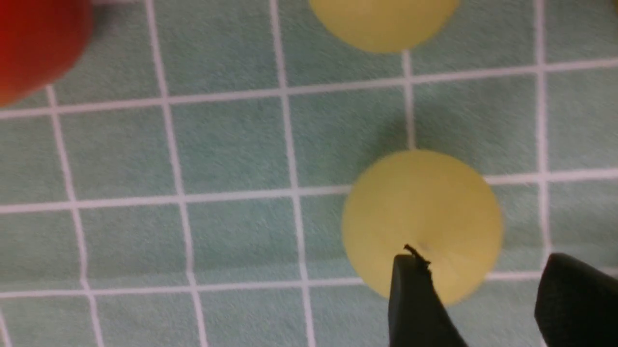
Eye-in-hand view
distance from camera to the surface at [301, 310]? Looks like 18.3 centimeters.
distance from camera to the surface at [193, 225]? Looks like 18.1 centimeters.
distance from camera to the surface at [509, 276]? Looks like 17.5 centimeters.
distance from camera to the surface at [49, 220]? Looks like 18.6 centimeters.
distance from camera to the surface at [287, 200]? Looks like 17.7 centimeters.
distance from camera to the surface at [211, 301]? Looks like 18.6 centimeters.
